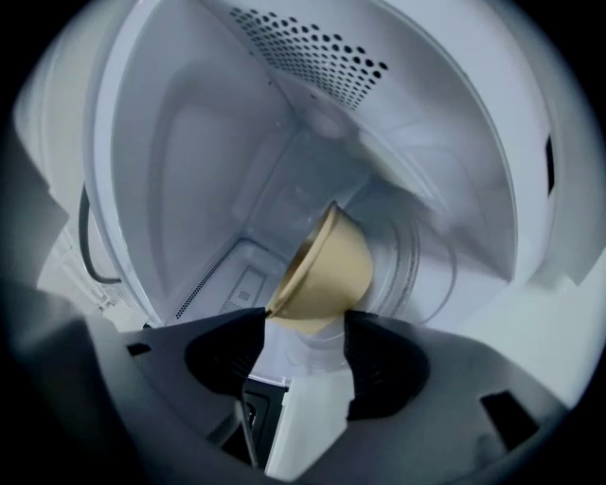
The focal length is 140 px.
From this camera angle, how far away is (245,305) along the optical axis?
27.4 centimetres

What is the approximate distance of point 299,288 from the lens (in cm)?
8.5

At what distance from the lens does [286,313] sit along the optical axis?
0.08 meters
